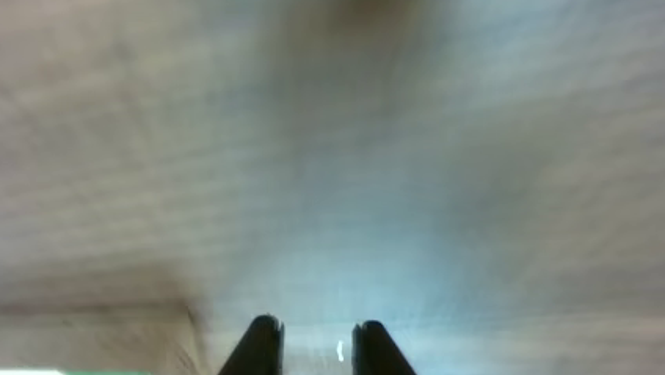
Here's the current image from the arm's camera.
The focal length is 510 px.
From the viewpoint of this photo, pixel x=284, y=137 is one hundred sixty millimetres away.
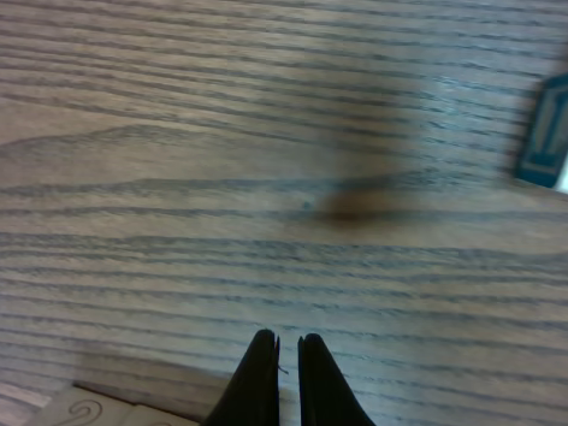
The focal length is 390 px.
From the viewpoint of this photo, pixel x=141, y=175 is one hundred forty-one millimetres away.
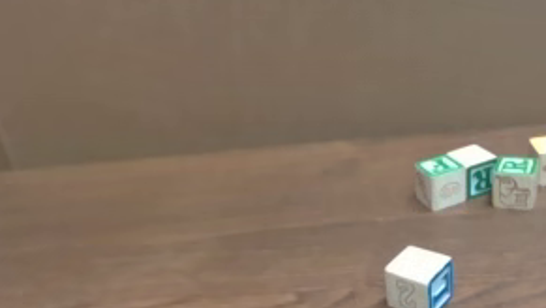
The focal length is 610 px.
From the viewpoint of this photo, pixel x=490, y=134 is five hundred seventy-nine millimetres away.
